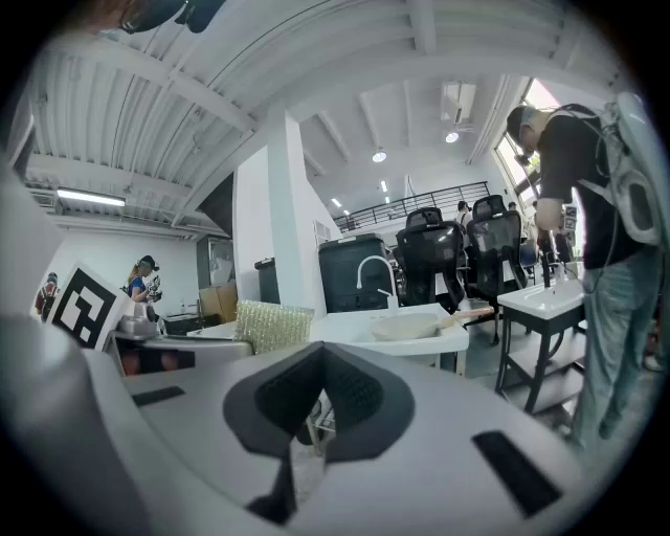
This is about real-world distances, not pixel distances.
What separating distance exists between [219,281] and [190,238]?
2.16m

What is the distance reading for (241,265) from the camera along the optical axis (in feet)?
5.25

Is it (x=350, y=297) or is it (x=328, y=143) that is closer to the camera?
(x=350, y=297)

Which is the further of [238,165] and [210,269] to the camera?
[210,269]

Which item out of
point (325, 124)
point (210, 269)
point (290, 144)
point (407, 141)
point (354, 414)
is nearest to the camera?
point (354, 414)

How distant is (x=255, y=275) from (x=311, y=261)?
3.316ft

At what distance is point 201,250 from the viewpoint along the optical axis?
2091 millimetres

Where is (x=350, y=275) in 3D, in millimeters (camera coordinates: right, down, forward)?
(152, 63, 1141)

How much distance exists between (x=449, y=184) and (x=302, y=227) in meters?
6.39

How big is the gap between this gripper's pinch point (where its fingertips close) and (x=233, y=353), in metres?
0.10

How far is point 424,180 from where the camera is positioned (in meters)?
4.84

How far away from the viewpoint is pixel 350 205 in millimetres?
6062

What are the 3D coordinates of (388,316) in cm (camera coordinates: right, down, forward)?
(33.4, 27.7, 83.2)

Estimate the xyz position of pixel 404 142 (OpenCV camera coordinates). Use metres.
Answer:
(2.626, -4.340, 4.363)

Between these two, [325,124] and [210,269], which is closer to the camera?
[210,269]

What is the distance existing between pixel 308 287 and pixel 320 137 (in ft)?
17.32

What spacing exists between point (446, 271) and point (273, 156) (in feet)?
5.18

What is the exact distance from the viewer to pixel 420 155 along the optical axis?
4479 millimetres

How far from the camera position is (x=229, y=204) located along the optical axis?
211.2 cm

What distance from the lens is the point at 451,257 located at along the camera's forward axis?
1.02 metres

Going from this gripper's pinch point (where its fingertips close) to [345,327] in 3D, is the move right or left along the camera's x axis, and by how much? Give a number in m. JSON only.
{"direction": "right", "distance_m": 0.098}

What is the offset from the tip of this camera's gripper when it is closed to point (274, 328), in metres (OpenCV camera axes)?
(-0.054, 0.015, 0.059)

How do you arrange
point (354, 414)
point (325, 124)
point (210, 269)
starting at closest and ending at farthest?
1. point (354, 414)
2. point (210, 269)
3. point (325, 124)

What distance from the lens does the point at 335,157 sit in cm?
513.0

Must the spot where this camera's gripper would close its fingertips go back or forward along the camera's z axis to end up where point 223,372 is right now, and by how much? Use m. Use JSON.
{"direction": "back", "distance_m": 0.049}

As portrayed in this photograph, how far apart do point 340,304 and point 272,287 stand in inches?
25.86

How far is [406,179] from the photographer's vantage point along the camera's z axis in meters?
5.04
